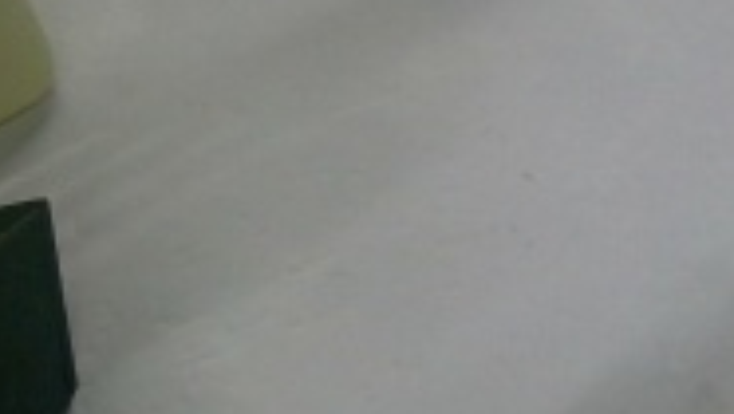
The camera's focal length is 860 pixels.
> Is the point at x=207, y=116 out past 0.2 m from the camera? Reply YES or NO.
NO
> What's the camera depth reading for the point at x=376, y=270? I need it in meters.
~0.10 m
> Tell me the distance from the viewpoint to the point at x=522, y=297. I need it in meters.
~0.10 m
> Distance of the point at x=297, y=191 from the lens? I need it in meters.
~0.11 m
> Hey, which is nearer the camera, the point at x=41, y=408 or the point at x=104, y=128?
the point at x=41, y=408
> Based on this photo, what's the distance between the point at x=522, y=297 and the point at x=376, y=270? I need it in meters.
~0.02 m
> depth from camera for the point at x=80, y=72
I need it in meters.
~0.12 m
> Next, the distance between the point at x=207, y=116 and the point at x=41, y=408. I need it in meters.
~0.04 m
